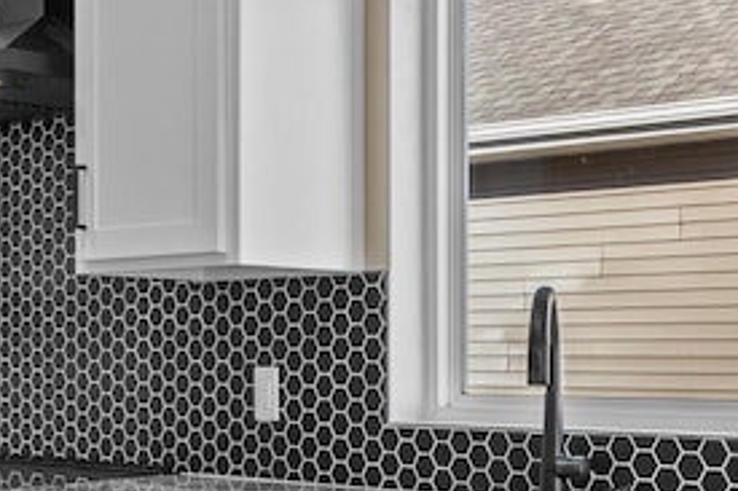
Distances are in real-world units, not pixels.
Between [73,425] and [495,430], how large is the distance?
4.22 ft

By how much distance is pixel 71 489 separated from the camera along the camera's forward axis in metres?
2.99

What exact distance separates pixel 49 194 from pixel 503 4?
52.5 inches

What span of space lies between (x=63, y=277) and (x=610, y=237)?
1.51 metres

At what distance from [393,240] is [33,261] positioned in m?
1.18

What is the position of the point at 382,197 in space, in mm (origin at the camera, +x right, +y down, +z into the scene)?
(29, -100, 3152)

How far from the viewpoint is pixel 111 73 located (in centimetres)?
317

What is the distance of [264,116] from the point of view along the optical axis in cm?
297

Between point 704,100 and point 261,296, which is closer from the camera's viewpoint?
point 704,100

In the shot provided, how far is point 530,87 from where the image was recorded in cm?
311

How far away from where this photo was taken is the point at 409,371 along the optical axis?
3.15 metres

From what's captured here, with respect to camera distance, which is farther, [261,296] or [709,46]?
[261,296]

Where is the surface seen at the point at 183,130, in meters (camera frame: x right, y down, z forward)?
(-0.37, -0.23, 3.02)

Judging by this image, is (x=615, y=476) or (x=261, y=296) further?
(x=261, y=296)

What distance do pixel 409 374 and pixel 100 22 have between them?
3.20ft

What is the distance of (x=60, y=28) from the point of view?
11.2 feet

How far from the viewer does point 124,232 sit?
3.12 m

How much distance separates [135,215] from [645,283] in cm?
104

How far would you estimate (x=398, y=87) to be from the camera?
125 inches

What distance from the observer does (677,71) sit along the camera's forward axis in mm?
2877

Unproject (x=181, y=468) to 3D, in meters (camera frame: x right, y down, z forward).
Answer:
(-0.43, 0.52, 3.47)
